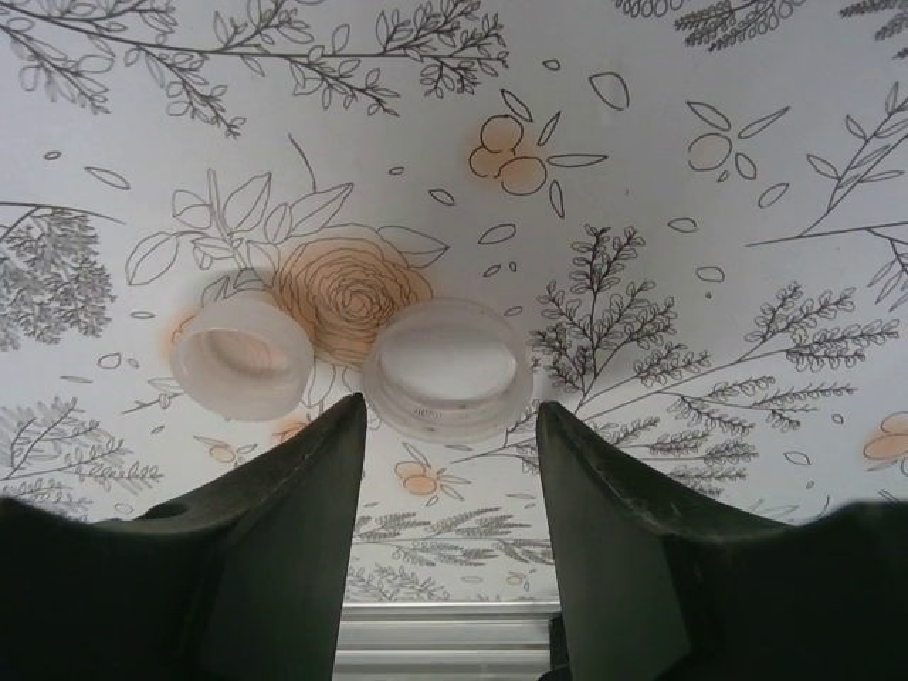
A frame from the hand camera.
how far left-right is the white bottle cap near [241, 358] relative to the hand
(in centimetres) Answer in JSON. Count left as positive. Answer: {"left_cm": 5.6}
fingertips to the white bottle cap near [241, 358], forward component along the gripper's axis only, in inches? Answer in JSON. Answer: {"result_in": 0.4}
